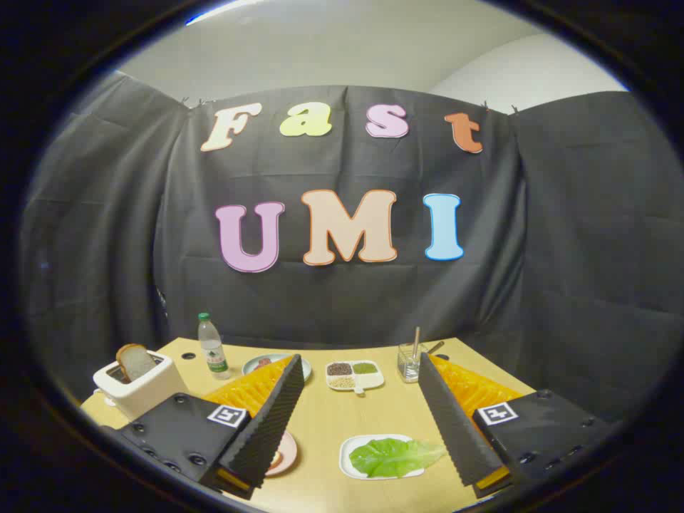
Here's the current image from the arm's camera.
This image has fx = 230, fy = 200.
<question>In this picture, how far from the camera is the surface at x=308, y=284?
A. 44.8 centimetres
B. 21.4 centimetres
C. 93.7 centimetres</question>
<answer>C. 93.7 centimetres</answer>
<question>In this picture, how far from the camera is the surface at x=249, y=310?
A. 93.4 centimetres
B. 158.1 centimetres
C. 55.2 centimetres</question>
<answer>A. 93.4 centimetres</answer>
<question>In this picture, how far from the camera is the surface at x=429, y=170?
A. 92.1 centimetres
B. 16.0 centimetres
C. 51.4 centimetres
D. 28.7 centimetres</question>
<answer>A. 92.1 centimetres</answer>
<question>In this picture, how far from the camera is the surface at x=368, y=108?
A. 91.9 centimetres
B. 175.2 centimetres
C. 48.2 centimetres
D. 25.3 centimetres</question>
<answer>A. 91.9 centimetres</answer>
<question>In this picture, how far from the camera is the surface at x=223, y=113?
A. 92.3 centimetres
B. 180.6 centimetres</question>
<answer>A. 92.3 centimetres</answer>
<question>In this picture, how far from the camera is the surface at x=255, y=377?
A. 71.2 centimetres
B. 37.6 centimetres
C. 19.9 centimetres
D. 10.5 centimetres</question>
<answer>D. 10.5 centimetres</answer>
